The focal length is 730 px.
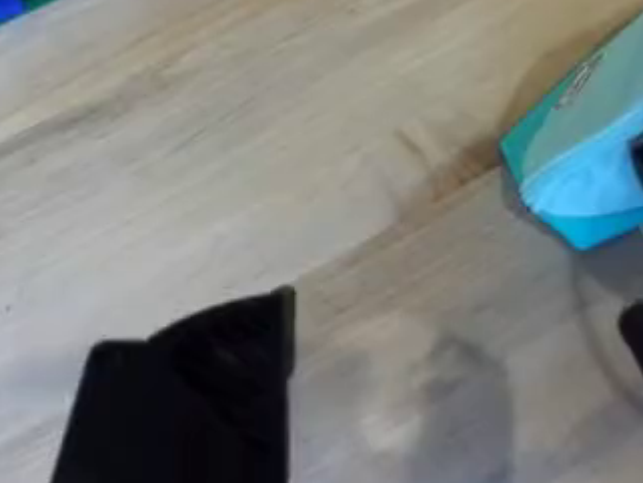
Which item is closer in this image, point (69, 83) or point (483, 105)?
point (69, 83)

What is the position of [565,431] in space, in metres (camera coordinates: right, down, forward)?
(0.127, 0.099, 0.380)

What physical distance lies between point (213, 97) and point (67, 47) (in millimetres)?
82

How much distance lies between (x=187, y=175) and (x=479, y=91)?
171 millimetres

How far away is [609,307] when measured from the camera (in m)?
0.399

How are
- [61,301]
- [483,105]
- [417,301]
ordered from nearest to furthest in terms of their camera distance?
[61,301] < [417,301] < [483,105]

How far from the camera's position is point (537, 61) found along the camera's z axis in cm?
42.8

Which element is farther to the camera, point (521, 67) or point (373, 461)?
point (521, 67)

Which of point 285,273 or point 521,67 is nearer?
point 285,273

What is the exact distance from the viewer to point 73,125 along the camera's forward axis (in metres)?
0.381

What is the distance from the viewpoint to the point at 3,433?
0.341 m

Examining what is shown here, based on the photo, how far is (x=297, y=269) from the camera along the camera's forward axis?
0.380 m

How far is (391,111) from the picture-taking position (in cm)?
40.8

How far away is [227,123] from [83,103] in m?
0.076

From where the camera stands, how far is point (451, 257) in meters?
0.393

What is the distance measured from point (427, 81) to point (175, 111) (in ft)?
0.463

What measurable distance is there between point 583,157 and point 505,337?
0.101 meters

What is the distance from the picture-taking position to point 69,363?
353 mm

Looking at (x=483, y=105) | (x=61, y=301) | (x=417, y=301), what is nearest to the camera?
(x=61, y=301)

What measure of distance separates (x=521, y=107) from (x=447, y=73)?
4.6 centimetres

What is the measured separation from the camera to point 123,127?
38.5 cm

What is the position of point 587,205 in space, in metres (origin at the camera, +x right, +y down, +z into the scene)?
(0.133, -0.018, 0.371)

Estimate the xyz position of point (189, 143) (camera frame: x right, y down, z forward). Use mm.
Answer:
(-70, -52, 388)
